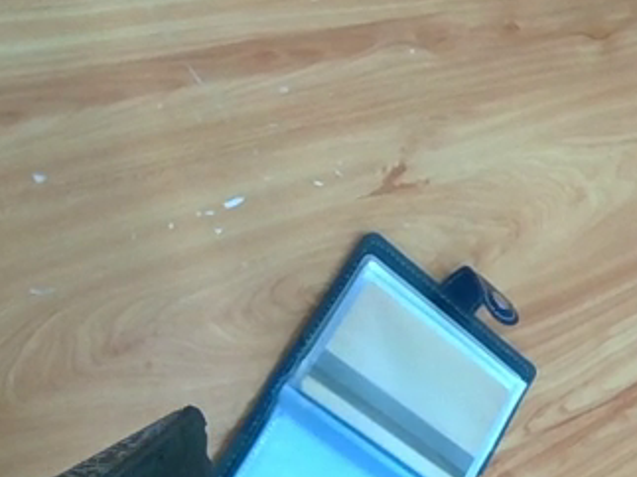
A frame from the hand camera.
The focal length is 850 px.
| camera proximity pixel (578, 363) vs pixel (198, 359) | Pixel (198, 359). |
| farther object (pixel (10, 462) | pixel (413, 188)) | Pixel (413, 188). |
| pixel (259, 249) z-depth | 0.347 metres. |
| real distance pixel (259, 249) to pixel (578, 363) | 0.172 metres. |
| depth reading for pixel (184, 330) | 0.329 metres. |
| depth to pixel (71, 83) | 0.330 metres. |
